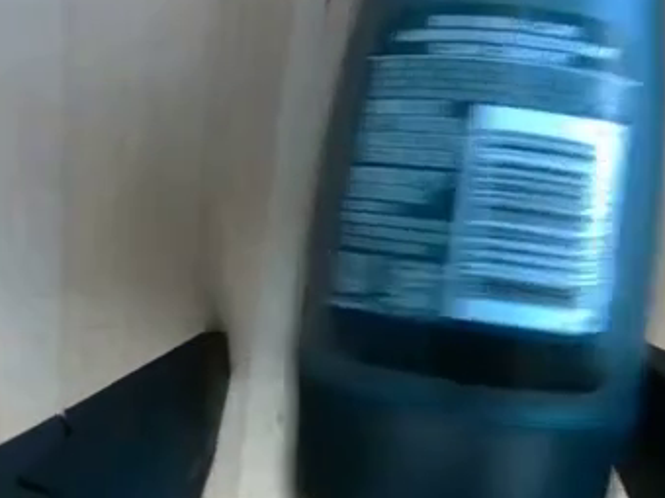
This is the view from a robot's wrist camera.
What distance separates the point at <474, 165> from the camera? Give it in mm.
72 mm, roughly.
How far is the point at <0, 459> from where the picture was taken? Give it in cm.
6.5 cm from the camera.
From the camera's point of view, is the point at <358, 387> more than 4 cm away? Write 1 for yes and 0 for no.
1
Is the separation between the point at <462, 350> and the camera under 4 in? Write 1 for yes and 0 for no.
1
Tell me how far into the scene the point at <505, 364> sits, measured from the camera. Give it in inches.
Roughly 2.9 in from the viewpoint.
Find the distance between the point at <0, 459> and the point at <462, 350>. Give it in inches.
About 2.0 in, straight-line.
